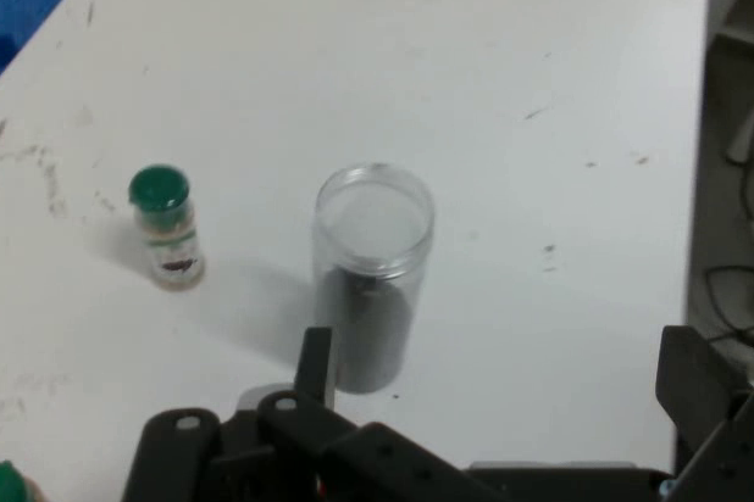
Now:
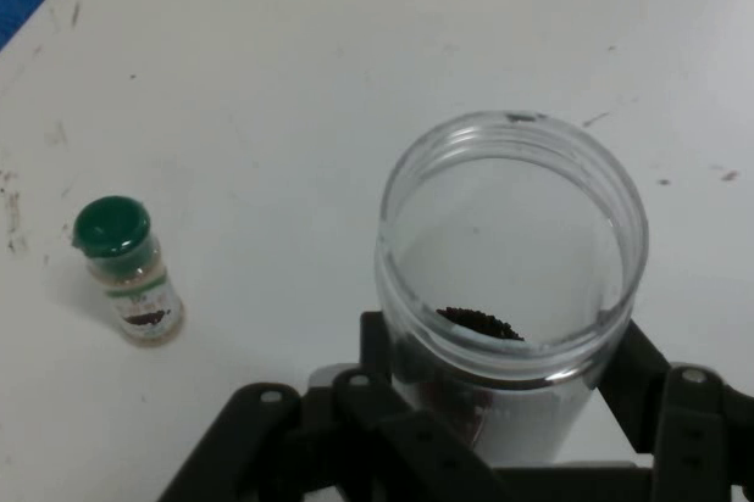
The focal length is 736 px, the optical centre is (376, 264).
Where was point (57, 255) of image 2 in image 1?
[93, 216]
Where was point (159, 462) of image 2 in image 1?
[190, 380]
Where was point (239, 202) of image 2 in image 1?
[244, 176]
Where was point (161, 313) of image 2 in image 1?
[191, 261]
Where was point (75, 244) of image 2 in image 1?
[130, 201]
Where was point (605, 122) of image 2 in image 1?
[544, 115]
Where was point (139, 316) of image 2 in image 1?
[173, 263]
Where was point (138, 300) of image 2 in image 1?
[175, 249]
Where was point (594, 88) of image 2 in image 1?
[535, 87]
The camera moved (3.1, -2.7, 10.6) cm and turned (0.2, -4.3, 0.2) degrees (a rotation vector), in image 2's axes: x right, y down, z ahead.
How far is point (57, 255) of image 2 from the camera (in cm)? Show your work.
In image 1: (93, 216)
Lens distortion: small
With the camera's turn undone = (93, 216) rotated by (-0.2, 4.3, -0.2) degrees = (155, 221)
Shift in x = 155 - 57 = 98 px
Pixels from centre = 155 - 376 = -221 px
Depth = (focal length * move right - pixels from centre * move ahead) / shift = (736 * 3.1 - (-221) * 10.6) / 98 = (2281.6 - (-2342.6)) / 98 = 4624.2 / 98 = 47.2 cm
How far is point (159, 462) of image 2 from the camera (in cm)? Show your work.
In image 1: (190, 380)
Lens distortion: small
With the camera's turn undone = (190, 380) rotated by (-0.2, 4.3, -0.2) degrees = (248, 381)
Shift in x = 248 - 159 = 89 px
Pixels from centre = 248 - 376 = -128 px
Depth = (focal length * move right - pixels from centre * move ahead) / shift = (736 * 3.1 - (-128) * 10.6) / 89 = (2281.6 - (-1356.8)) / 89 = 3638.4 / 89 = 40.9 cm
